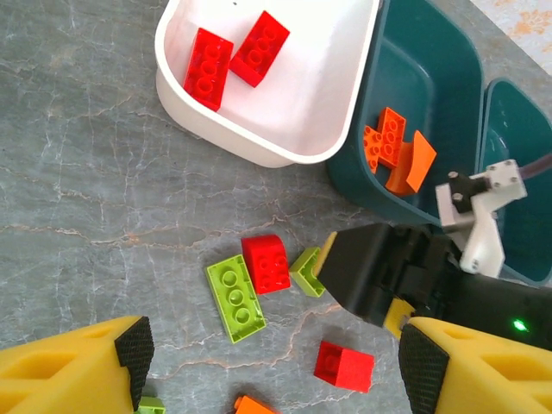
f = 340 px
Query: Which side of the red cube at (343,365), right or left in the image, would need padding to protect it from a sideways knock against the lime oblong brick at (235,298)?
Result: left
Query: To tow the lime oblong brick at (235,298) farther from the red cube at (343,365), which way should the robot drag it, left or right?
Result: left
